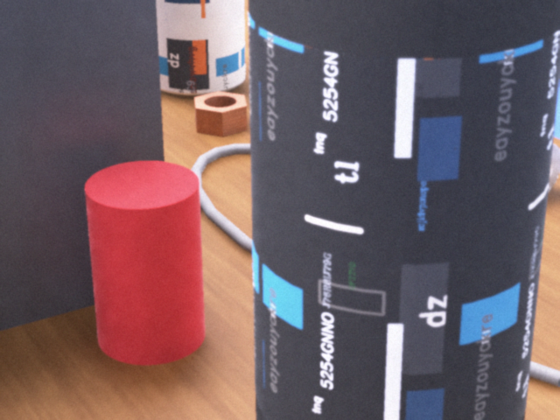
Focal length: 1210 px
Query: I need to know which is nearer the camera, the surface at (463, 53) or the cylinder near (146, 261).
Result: That's the surface at (463, 53).
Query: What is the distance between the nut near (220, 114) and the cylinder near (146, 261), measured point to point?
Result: approx 20.7 centimeters
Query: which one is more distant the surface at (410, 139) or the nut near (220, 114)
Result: I'd go with the nut near (220, 114).
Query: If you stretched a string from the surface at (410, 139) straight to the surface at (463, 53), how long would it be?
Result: roughly 2.2 centimeters
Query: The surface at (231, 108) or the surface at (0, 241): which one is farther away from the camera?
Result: The surface at (231, 108) is further away.
